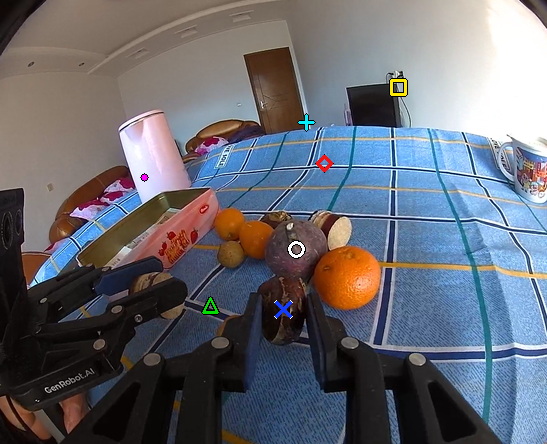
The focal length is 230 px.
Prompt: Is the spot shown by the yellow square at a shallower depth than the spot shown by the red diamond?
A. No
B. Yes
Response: A

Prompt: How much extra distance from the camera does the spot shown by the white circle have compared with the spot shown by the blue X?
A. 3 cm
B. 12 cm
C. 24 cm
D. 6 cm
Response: D

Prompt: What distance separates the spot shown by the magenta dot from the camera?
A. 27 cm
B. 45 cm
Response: B

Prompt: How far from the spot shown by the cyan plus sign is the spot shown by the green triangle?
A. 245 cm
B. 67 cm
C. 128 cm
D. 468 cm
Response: D

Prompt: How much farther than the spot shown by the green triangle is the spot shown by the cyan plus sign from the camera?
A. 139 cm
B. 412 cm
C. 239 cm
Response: B

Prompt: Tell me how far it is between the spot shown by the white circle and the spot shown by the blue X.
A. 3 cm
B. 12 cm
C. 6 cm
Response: C

